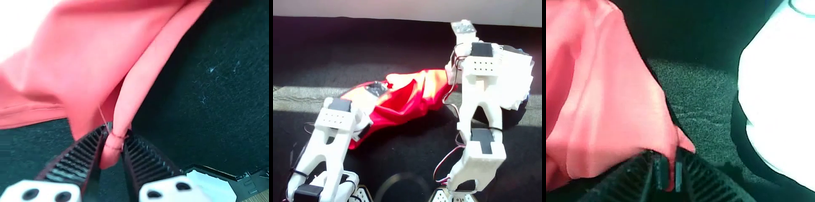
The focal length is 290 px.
Question: Has the spot at pixel (744, 5) got more than 10 in of space between it and the camera?
[A] No [B] Yes
Answer: [A] No

Question: How far off is the spot at pixel (779, 155) from the spot at pixel (718, 55)?
[A] 5.3 in [B] 3.8 in [C] 7.5 in
Answer: [B] 3.8 in

Question: So how far is the spot at pixel (781, 28) from the spot at pixel (744, 5)?
[A] 3.0 in [B] 4.9 in [C] 8.0 in
Answer: [A] 3.0 in

Question: i need the depth for the spot at pixel (770, 171)
[A] 6.2 in [B] 9.6 in
Answer: [B] 9.6 in

Question: Where along the depth axis is the spot at pixel (781, 28), counting from the camera?
[A] 5.8 in [B] 10.1 in
Answer: [A] 5.8 in

